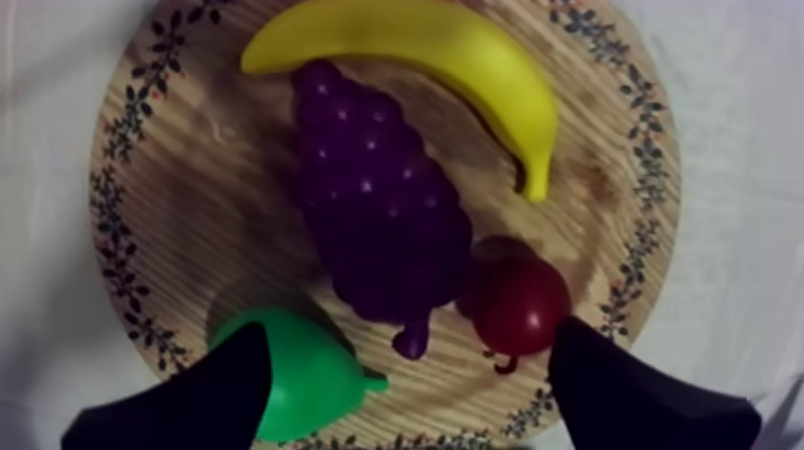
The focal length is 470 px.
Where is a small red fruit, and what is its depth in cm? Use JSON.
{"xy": [517, 299], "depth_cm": 20.5}
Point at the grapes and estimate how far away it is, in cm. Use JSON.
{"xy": [377, 216], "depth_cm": 18.1}
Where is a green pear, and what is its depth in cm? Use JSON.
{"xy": [305, 371], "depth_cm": 19.1}
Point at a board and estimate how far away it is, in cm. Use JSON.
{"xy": [227, 180], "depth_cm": 21.9}
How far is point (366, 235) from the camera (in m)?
0.182
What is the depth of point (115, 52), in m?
0.197
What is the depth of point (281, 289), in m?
0.237
